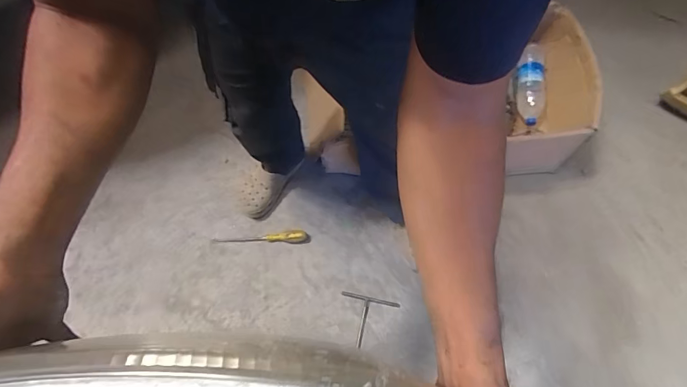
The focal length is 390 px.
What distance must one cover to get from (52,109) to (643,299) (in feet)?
4.554

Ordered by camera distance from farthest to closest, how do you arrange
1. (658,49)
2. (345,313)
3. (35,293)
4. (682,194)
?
1. (658,49)
2. (682,194)
3. (345,313)
4. (35,293)

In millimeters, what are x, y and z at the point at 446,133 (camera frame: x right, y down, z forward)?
(88, -50, 332)

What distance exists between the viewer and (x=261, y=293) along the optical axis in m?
1.096

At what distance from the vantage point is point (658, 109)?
127.8 cm

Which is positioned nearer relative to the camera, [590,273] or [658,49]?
[590,273]

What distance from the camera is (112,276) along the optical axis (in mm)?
1033

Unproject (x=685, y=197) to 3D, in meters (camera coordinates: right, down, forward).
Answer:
(1.030, 0.012, 1.189)

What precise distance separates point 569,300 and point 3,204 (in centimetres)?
127.7

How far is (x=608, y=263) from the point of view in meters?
1.149

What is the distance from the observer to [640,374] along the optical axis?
3.415 feet

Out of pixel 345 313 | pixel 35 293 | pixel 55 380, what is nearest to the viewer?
pixel 55 380

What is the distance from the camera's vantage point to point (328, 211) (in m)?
1.175

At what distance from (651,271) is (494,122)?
1128 millimetres

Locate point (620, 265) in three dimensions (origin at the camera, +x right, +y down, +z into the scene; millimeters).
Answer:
(802, 209, 1139)

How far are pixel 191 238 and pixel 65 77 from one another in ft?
2.815

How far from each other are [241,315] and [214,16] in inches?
31.44

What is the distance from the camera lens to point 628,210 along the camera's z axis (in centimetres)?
117.6

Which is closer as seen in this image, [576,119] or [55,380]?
[55,380]

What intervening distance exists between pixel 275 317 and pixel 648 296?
104.6cm

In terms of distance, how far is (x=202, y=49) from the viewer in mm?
659

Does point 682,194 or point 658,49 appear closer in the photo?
point 682,194

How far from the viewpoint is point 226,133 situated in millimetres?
1196
